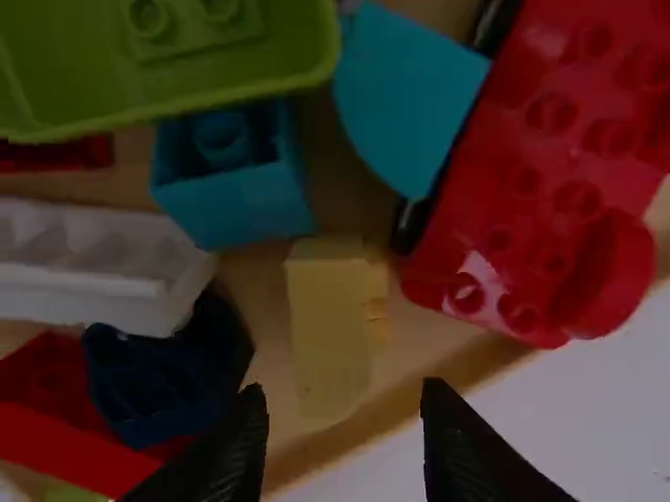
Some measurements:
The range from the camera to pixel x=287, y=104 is 0.102 m.
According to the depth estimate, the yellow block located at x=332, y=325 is 0.102 m from the camera.
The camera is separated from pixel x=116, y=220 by 0.112 m.
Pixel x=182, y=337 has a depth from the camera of 0.110 m.
